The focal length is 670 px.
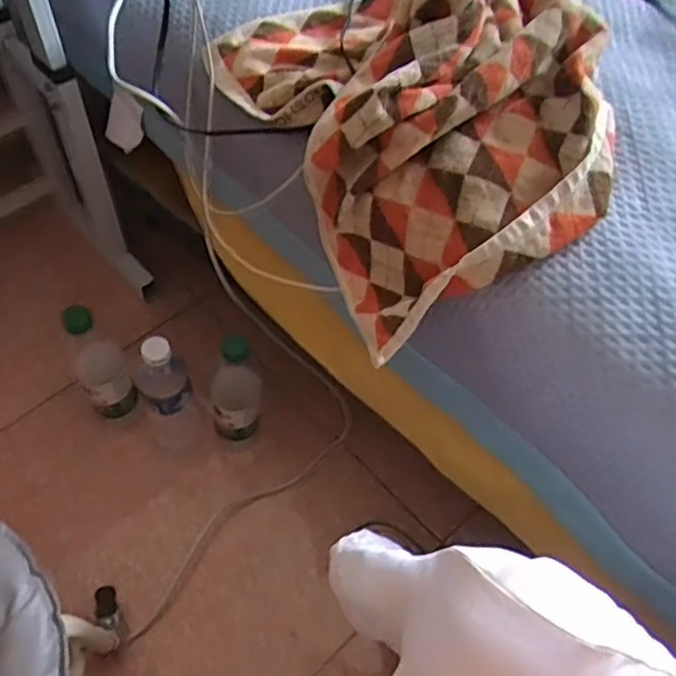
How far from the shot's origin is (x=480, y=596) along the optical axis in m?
0.334

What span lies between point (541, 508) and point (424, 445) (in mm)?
130

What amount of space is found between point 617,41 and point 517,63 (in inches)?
7.73

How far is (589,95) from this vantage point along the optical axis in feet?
1.773

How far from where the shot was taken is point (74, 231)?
1040 mm

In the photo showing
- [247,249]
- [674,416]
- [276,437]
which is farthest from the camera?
[276,437]

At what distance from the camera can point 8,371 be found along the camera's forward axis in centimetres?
96.2

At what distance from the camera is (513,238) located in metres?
0.514

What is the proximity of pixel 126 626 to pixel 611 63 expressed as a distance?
0.796 meters

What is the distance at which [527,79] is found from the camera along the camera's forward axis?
572mm

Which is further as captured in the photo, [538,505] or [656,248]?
[538,505]

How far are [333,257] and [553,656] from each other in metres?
0.388

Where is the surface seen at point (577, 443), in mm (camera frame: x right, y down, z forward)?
(194, 86, 554)

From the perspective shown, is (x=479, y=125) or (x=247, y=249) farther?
(x=247, y=249)

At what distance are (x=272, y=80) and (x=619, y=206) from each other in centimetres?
32.8

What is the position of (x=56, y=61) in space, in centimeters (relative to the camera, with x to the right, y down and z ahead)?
(-31.2, -30.5, 71.6)

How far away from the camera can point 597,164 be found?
529 mm

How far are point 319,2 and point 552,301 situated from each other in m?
0.403

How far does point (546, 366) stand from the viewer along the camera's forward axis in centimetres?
53.5

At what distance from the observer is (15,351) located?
3.210ft

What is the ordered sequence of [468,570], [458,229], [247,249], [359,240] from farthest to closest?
[247,249] > [359,240] > [458,229] > [468,570]

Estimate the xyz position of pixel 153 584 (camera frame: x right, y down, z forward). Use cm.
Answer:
(-22.3, 29.9, 80.6)

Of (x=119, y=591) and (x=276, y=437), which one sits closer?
(x=119, y=591)
